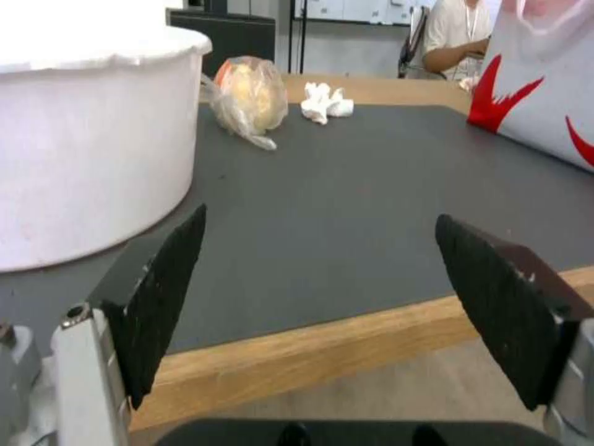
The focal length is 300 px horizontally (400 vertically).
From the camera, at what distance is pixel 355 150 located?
36.2cm

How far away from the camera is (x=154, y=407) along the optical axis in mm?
141

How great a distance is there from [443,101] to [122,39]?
0.605 m

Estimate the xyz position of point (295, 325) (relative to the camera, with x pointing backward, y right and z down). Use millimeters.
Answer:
(-165, -1, 41)

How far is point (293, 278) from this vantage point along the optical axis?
19.1cm

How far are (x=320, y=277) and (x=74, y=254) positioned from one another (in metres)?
0.148

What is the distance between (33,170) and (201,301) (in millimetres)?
95

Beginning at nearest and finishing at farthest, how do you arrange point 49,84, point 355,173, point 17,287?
point 49,84 → point 17,287 → point 355,173

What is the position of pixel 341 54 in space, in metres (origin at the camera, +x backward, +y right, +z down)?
(-3.069, 0.464, -1.312)

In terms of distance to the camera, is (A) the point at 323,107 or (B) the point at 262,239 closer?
(B) the point at 262,239

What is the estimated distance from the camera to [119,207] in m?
0.181

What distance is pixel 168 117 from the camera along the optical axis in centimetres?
19.2

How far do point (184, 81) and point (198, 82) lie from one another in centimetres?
3.0

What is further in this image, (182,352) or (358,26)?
(358,26)

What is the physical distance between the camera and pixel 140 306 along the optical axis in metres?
0.080

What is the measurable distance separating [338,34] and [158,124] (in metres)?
3.153

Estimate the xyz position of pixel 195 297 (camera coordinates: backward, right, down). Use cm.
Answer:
(-17.3, -5.8, 3.1)

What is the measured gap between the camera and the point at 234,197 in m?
0.258

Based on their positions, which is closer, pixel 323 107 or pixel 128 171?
pixel 128 171

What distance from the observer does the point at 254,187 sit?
274 millimetres

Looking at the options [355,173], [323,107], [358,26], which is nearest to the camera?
[355,173]

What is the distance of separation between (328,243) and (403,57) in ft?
7.819

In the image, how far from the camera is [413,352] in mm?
182
